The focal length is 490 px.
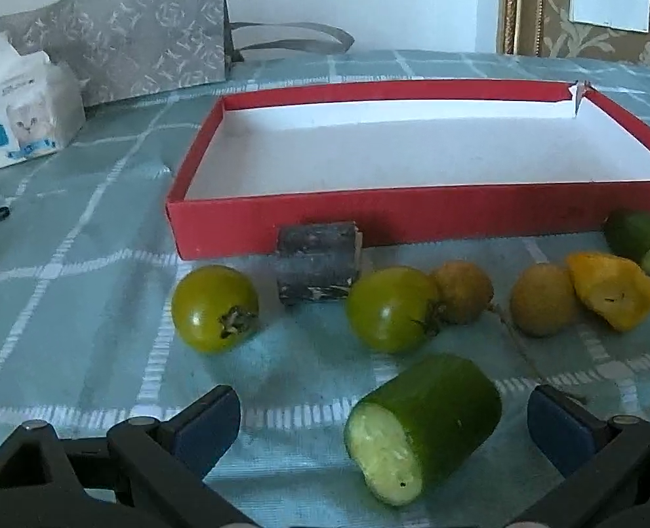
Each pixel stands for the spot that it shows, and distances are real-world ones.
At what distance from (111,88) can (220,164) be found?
266 millimetres

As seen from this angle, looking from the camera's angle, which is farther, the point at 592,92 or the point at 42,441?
the point at 592,92

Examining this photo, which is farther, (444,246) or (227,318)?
(444,246)

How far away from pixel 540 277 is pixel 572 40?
742 millimetres

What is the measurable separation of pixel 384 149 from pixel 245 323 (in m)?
0.206

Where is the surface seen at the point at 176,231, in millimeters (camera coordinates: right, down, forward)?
(-74, -16, 236)

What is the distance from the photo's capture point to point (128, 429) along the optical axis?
0.092 metres

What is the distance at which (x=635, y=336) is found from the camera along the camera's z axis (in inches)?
7.08

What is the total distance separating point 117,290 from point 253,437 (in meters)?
0.118

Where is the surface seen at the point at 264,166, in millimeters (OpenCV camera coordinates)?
(-42, -67, 331)

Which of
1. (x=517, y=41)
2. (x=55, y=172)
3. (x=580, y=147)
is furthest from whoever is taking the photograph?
(x=517, y=41)

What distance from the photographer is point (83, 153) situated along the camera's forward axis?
0.401 m

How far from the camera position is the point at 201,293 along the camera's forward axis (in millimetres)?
180

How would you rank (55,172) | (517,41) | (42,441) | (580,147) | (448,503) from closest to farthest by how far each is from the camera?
(42,441) → (448,503) → (580,147) → (55,172) → (517,41)

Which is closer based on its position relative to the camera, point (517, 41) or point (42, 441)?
point (42, 441)

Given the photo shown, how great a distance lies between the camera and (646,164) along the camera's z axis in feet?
0.974

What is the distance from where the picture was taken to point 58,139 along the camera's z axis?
0.409 meters

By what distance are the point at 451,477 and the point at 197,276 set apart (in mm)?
117

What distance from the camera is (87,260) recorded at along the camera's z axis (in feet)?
0.843

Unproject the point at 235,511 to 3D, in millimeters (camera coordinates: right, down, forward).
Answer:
(-14, 37, 67)

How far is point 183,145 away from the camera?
0.381 m

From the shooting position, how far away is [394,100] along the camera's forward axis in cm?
38.6
